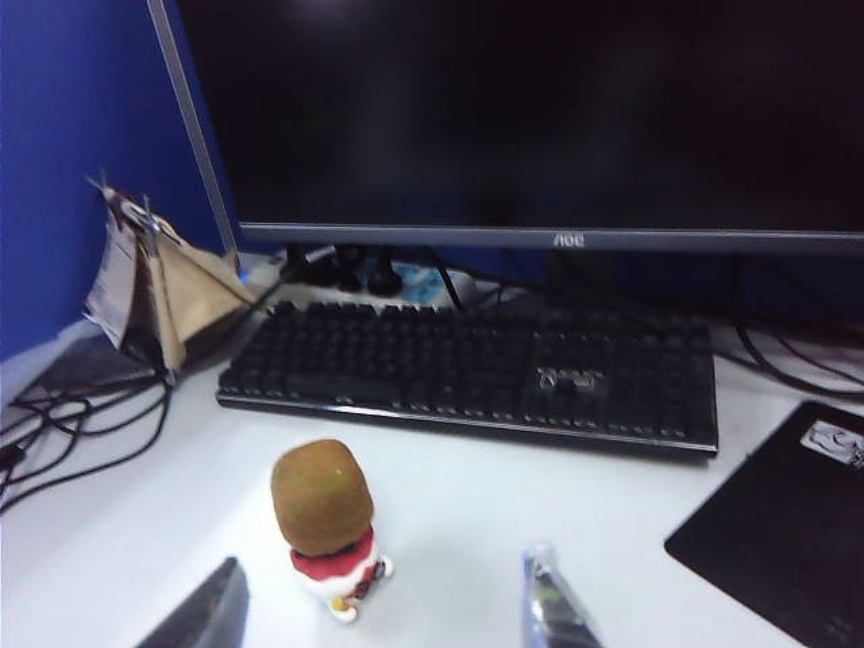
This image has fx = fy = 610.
Compared with the jaws, the doll is off to the left.
Depth-wise, along the approach, the doll lies in front of the fingers by 174 millimeters.
